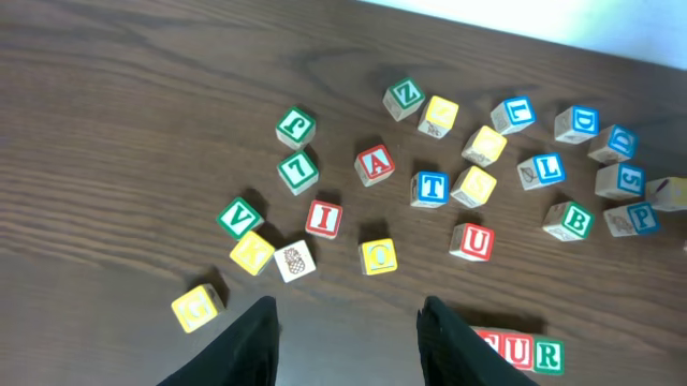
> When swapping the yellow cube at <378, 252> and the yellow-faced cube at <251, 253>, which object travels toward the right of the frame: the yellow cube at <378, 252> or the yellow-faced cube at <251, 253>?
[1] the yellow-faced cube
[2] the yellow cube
1
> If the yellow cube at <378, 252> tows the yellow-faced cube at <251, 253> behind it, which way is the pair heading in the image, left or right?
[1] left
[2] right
2
